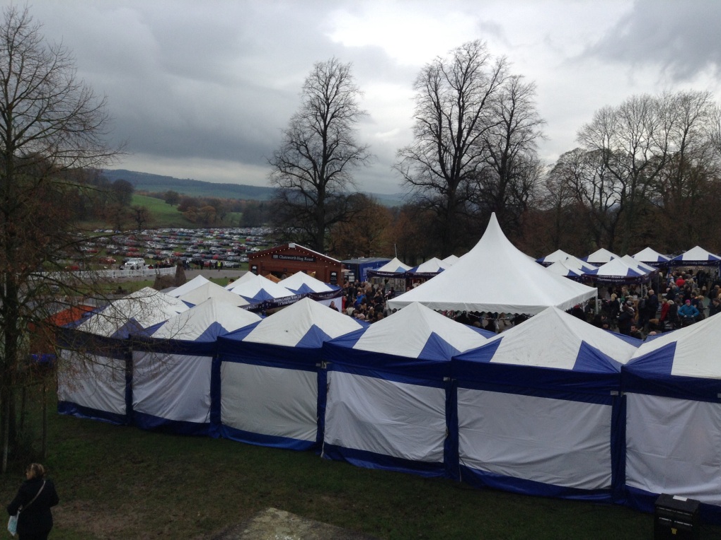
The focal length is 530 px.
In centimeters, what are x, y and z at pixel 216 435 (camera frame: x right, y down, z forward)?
(-251, 289, 917)

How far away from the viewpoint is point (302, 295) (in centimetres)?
1747

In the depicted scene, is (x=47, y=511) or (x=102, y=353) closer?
(x=47, y=511)

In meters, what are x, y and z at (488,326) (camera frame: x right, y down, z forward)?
(3.38, 1.49, 13.93)

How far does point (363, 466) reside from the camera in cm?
787

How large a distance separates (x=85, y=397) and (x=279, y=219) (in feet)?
88.0

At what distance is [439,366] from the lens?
730cm

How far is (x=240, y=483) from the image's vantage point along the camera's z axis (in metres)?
7.40

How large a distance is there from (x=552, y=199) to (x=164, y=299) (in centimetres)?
4336

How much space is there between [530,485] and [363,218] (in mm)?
45084

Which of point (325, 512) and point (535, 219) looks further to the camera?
point (535, 219)

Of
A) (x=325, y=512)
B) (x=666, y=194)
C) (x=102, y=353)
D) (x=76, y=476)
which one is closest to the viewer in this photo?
(x=325, y=512)

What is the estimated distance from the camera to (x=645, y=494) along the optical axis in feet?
20.5

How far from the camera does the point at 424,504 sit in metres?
6.68

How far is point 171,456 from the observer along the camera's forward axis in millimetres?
8424

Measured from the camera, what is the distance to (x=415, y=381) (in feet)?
24.7

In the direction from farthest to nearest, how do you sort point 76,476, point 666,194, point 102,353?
1. point 666,194
2. point 102,353
3. point 76,476

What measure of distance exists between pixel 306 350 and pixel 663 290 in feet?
69.9

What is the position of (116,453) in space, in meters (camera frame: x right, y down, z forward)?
(-4.00, 3.01, 8.65)

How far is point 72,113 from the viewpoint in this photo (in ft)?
24.6

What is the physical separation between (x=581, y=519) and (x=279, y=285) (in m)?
13.6

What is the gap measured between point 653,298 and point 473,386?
39.5 feet

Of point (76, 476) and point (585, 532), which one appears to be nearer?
point (585, 532)
